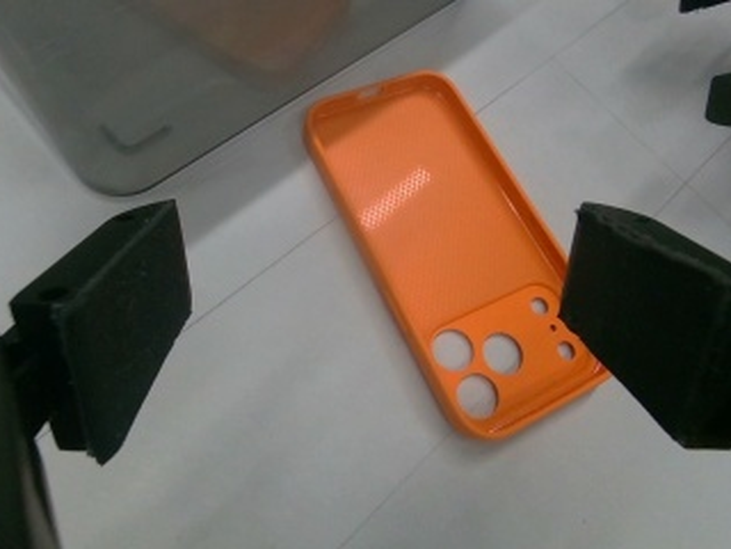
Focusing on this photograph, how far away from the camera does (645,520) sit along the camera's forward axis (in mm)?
191

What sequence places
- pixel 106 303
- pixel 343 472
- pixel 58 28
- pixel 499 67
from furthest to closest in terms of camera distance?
pixel 499 67, pixel 343 472, pixel 58 28, pixel 106 303

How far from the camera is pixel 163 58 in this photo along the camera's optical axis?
14.4cm

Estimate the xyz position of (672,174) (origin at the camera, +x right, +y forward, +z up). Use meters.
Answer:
(0.152, 0.252, 0.049)

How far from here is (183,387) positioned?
0.570 ft

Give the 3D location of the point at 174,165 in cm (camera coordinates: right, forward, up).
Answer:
(-7.7, 19.6, 4.4)

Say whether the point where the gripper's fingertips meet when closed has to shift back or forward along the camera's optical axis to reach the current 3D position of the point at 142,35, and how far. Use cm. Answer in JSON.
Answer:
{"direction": "forward", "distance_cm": 2.3}

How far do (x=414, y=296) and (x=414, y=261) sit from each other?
15 mm

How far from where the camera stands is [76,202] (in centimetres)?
18.8

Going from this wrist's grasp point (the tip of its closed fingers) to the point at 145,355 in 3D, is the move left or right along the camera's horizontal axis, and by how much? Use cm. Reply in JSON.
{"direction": "left", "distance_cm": 3.7}

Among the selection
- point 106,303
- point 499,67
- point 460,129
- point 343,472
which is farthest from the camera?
point 499,67

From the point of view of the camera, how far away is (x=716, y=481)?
0.202 metres

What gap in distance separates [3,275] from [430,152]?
17.8 centimetres

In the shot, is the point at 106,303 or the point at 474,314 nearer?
the point at 106,303

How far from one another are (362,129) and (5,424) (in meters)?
0.193

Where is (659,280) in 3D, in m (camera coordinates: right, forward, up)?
(0.046, 0.080, -0.001)

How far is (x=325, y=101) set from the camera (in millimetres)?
216

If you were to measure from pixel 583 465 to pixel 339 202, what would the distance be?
0.462 ft

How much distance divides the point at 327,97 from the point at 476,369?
13.1 centimetres

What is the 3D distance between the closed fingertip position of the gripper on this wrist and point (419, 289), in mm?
96

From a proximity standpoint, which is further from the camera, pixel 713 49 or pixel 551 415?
pixel 713 49

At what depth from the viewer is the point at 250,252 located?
196 mm

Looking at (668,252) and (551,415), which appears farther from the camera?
(551,415)

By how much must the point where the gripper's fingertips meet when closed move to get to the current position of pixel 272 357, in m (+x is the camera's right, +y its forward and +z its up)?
(-0.034, 0.076, -0.036)

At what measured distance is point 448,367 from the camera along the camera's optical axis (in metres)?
0.194

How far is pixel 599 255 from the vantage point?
0.091m

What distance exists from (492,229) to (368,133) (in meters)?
0.069
